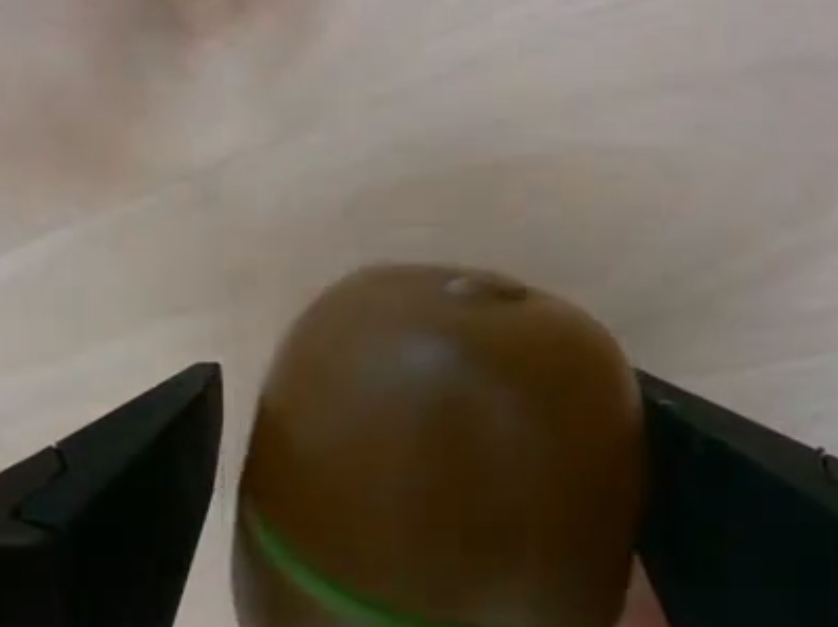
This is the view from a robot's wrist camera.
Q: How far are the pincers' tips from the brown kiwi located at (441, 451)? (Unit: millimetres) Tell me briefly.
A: The brown kiwi located at (441, 451) sits 33 mm from the gripper's fingertips.
